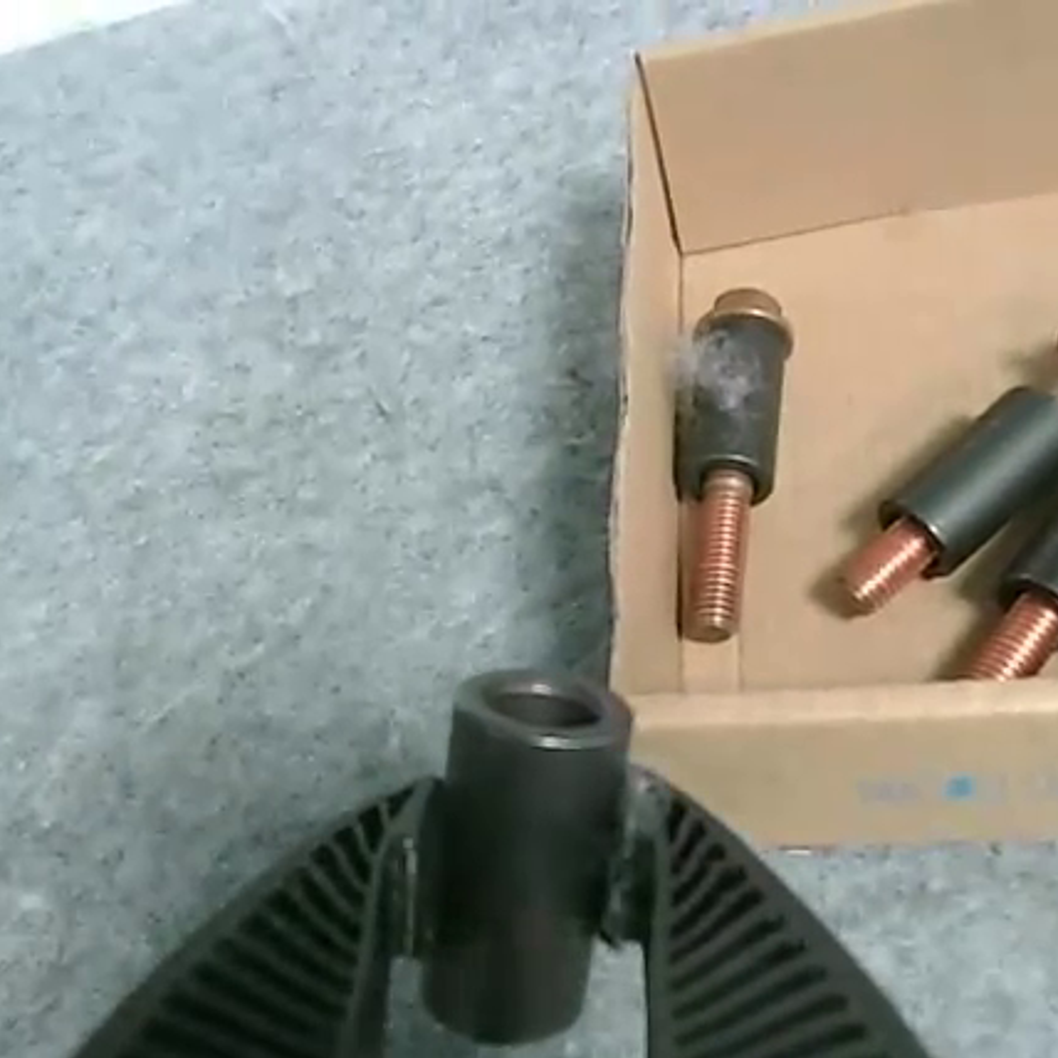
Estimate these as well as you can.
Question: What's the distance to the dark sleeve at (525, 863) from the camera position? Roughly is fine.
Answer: About 11 cm from the camera.

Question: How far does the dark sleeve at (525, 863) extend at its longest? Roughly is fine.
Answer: close to 4 cm

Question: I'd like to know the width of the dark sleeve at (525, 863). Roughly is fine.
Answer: Roughly 2 cm.

